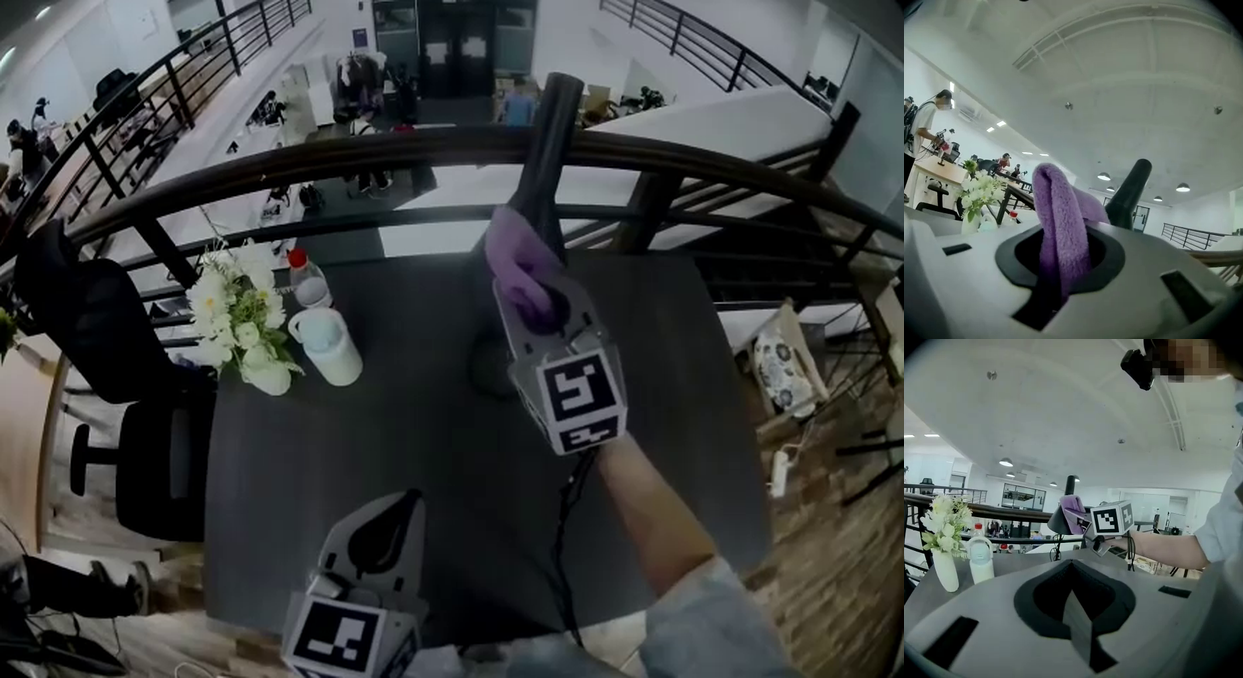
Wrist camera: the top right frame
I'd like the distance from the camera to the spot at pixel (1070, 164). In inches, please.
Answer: about 176.6 inches
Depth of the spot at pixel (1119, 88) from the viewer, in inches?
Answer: about 71.1 inches
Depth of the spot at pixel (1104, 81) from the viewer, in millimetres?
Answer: about 1752 millimetres
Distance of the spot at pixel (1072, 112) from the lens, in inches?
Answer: about 110.7 inches
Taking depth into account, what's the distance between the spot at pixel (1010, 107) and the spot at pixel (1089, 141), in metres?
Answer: about 2.942 metres
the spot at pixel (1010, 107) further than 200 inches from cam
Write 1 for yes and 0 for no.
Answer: 0
